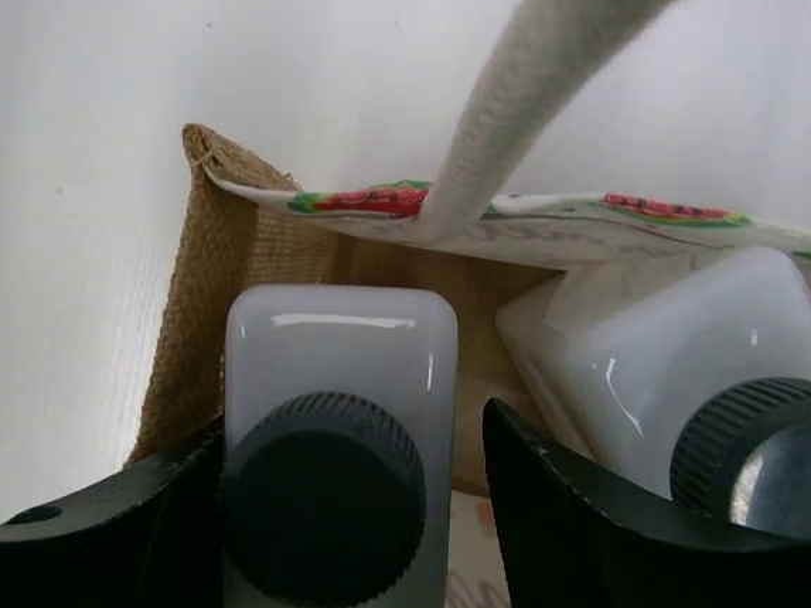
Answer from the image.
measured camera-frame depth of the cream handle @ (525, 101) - 5.5 cm
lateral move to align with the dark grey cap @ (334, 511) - 0.4 cm left
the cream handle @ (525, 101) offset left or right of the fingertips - 1.8 cm right
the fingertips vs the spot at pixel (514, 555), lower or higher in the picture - higher
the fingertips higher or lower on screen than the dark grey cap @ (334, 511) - higher
